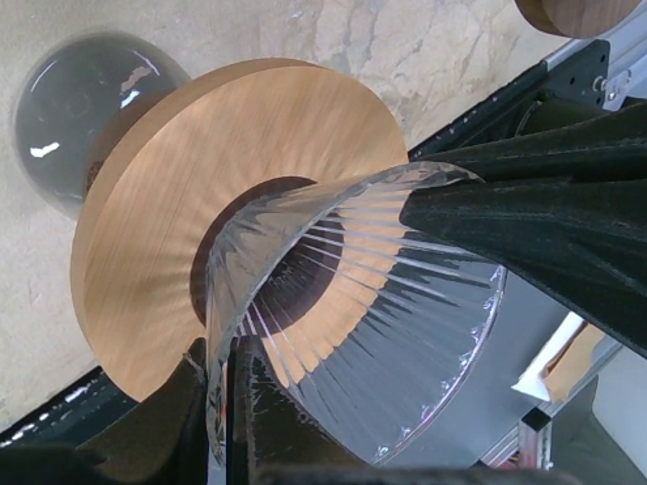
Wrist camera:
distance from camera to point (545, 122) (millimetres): 449
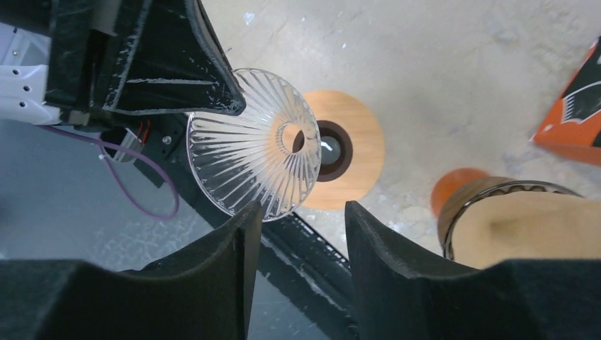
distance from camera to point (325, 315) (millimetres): 472
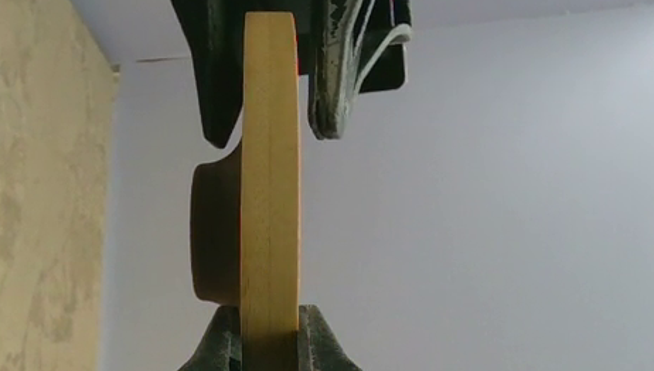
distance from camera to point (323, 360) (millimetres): 100
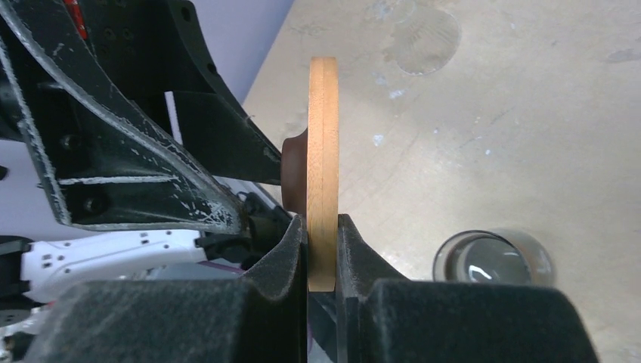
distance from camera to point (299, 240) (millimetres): 108
